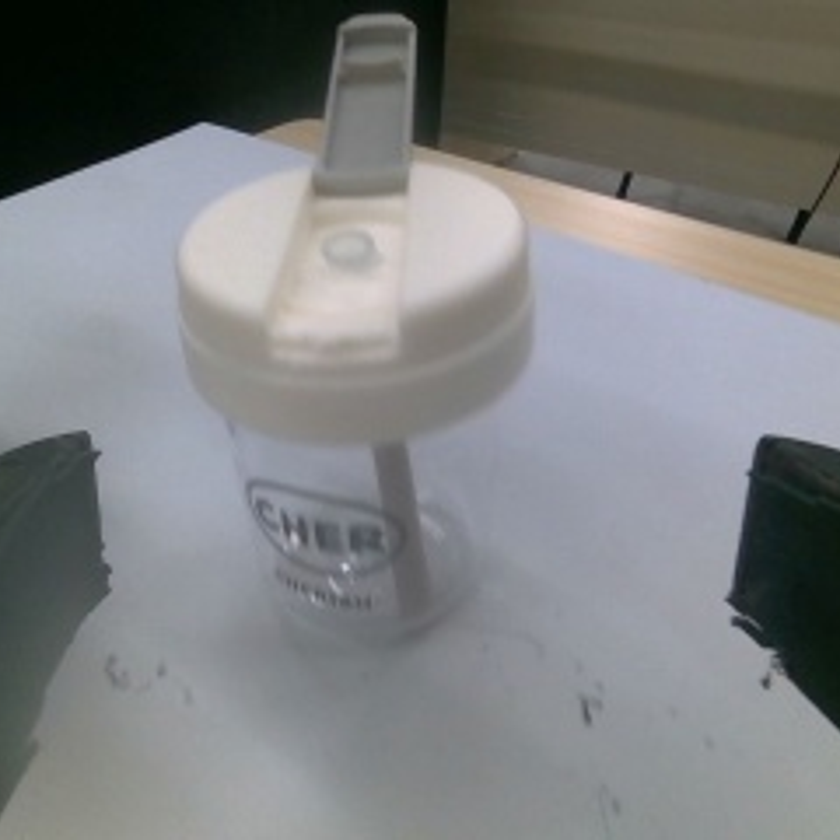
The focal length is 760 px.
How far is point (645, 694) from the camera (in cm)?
19.9
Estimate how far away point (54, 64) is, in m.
0.762
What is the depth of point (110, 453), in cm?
29.2
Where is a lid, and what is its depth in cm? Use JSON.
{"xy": [351, 264], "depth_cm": 15.4}
